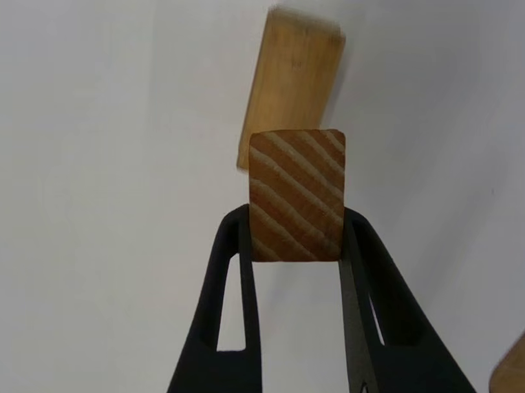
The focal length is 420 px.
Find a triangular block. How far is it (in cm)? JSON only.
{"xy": [297, 194], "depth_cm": 10.9}
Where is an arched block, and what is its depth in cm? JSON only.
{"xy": [293, 84], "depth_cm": 15.6}
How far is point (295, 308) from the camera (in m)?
0.272
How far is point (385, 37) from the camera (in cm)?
18.3
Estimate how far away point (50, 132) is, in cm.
23.0
